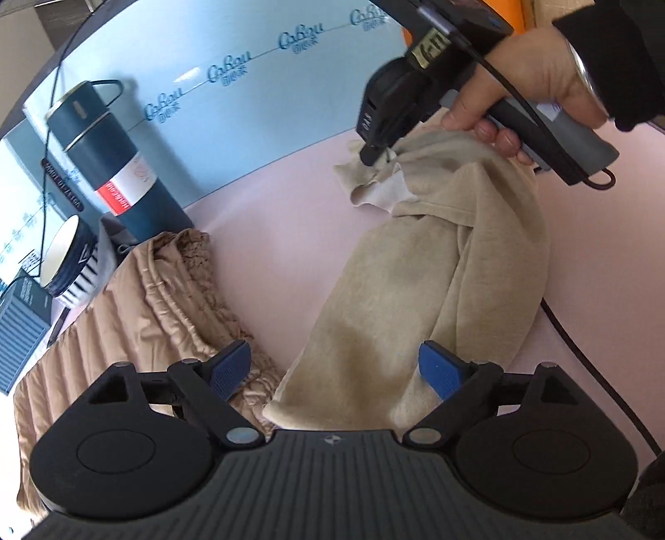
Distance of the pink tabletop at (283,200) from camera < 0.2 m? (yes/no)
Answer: No
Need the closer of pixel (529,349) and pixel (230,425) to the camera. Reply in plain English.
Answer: Of pixel (529,349) and pixel (230,425), the one in front from the camera's view is pixel (230,425).
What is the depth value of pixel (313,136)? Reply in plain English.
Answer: The camera is separated from pixel (313,136) by 0.371 m.
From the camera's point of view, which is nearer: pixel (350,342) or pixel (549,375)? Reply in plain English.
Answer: Between pixel (549,375) and pixel (350,342), the nearer to the camera turns out to be pixel (549,375).
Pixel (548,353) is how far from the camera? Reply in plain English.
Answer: Along the camera's viewing axis, pixel (548,353) is 0.145 m out.
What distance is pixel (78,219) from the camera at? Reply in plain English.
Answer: Relative to the camera, pixel (78,219) sits at a depth of 0.301 m.
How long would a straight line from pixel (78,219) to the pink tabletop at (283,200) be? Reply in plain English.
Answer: The direct distance between pixel (78,219) and the pink tabletop at (283,200) works out to 0.279 m.
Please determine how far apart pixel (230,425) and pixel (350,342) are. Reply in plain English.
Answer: A straight line from pixel (230,425) to pixel (350,342) would be 0.125 m long.
